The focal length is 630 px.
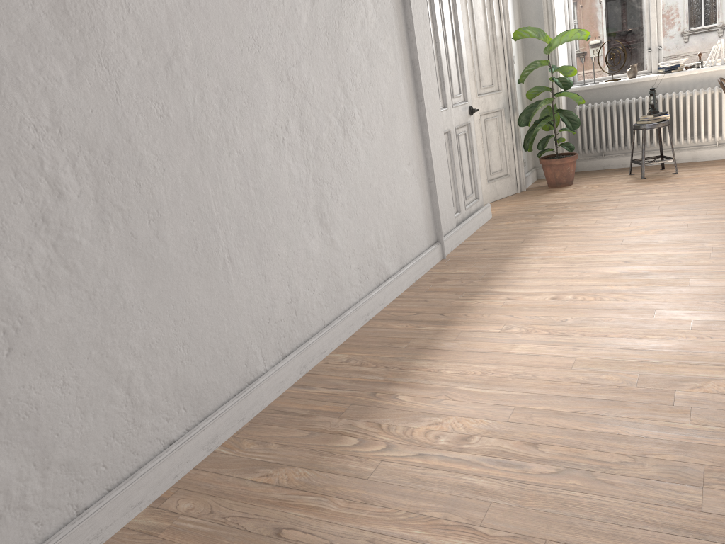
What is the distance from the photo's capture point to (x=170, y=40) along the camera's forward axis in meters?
2.48

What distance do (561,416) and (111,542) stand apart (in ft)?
5.58

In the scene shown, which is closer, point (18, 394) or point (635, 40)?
point (18, 394)

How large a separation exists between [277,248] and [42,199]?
1225mm

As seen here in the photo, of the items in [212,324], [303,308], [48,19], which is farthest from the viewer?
[303,308]

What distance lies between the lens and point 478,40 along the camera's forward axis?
19.9ft

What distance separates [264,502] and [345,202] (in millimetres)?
1868

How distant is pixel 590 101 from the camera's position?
6955 mm

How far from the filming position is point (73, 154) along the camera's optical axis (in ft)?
6.91

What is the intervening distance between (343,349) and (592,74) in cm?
526

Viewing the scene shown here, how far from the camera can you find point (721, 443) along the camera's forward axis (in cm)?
211

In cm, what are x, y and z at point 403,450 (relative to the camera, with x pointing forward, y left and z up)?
(239, -16, -66)

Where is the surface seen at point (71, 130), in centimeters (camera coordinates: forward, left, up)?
(210, 97, 49)

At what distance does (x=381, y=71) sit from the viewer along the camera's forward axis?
4012 mm

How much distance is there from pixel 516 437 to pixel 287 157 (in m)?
1.72

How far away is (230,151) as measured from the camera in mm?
2776

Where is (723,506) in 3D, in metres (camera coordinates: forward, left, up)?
(1.84, -1.06, -0.67)

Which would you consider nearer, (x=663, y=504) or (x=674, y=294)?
(x=663, y=504)

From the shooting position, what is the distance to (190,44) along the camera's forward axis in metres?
2.57

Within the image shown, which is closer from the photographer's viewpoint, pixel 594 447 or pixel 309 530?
pixel 309 530

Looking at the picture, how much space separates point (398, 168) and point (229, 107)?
5.46 feet

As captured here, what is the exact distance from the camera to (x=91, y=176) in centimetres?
217

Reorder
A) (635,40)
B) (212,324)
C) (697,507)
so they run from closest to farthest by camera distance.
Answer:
(697,507)
(212,324)
(635,40)
